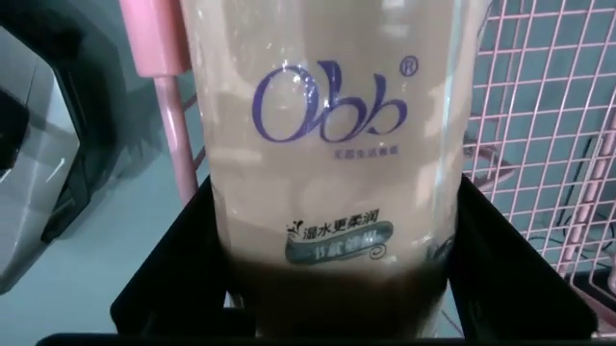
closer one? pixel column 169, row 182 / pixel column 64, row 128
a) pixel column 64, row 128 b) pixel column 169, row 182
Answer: a
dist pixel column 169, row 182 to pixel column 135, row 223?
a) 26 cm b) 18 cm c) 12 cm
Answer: b
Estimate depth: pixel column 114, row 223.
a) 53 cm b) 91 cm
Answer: b
